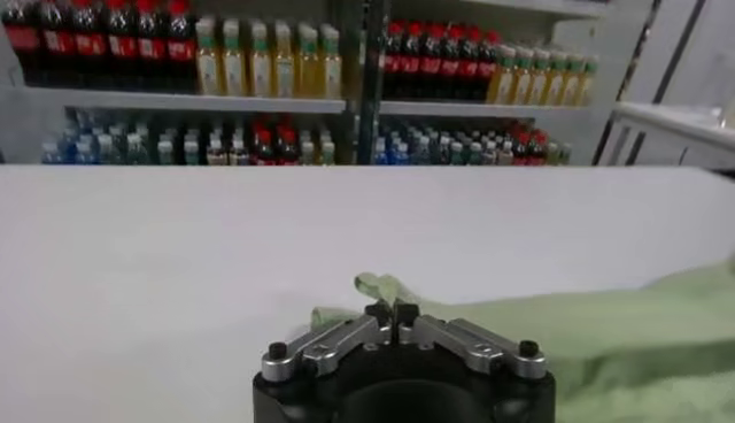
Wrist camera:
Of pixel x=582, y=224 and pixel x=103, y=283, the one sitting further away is pixel x=582, y=224.
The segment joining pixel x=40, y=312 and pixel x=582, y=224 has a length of 56.1 centimeters.
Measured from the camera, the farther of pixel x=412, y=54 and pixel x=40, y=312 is pixel x=412, y=54.
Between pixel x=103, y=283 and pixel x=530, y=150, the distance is 148.6 centimeters.
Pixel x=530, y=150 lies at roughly 148.6 centimeters from the camera.
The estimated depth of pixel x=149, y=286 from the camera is 30.9 centimeters.
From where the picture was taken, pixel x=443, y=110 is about 130.7 centimeters away.
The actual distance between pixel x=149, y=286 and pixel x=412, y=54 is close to 114.3 centimeters.
